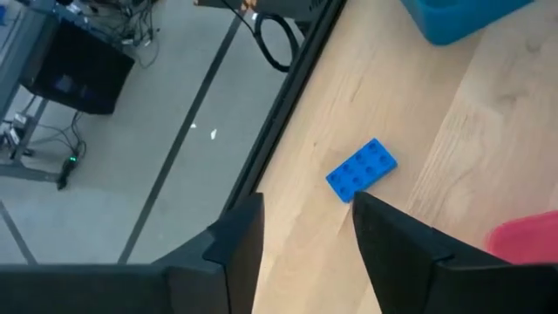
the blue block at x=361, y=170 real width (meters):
0.033
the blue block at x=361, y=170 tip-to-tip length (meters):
0.064
